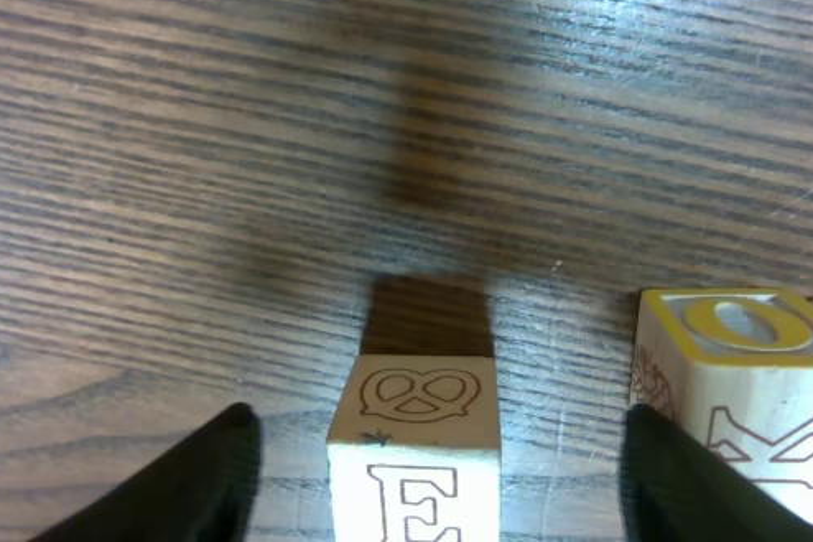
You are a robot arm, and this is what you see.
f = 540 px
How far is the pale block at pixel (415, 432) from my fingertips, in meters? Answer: roughly 0.004 m
